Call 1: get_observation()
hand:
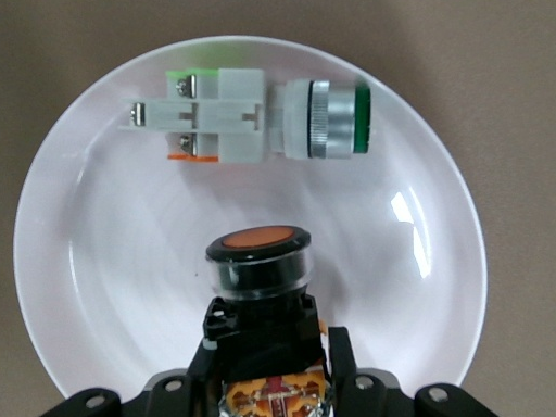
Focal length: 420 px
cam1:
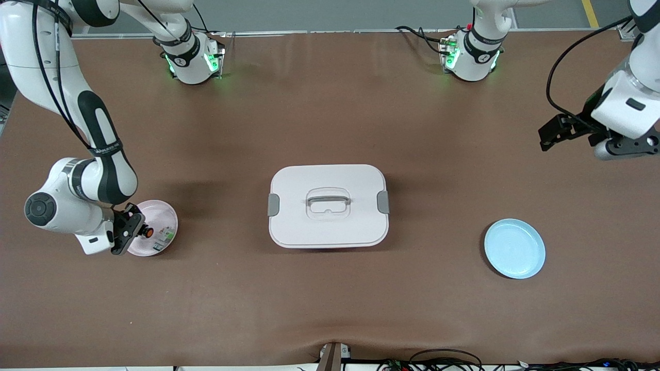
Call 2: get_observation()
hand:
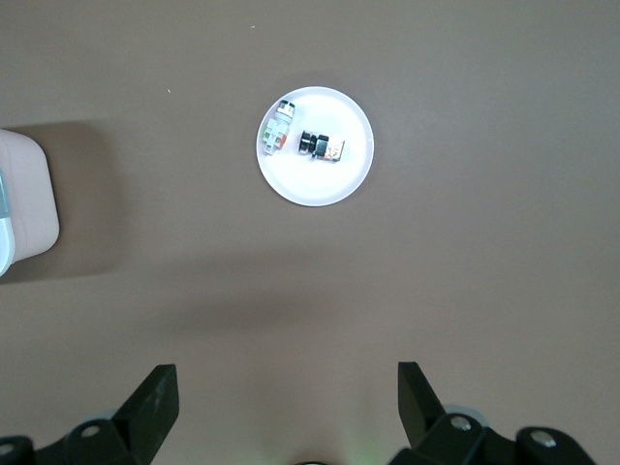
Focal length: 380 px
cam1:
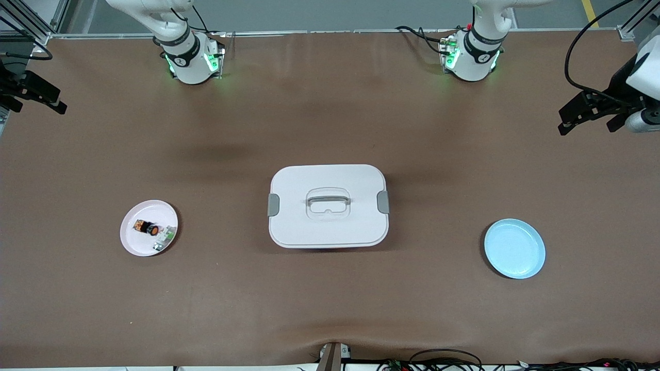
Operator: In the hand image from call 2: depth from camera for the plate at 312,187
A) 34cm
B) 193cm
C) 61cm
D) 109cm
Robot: C
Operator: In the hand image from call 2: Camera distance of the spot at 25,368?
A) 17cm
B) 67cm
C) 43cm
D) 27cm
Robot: B
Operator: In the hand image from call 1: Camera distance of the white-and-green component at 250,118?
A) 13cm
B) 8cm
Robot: A
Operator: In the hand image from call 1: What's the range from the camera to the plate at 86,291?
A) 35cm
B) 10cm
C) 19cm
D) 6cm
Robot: C
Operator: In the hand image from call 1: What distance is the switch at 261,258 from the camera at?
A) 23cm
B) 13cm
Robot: B
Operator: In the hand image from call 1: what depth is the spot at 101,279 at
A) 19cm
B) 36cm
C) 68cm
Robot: A
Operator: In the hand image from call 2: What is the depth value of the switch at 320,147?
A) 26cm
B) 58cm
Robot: B
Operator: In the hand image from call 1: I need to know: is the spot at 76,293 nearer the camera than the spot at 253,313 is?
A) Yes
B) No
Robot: B
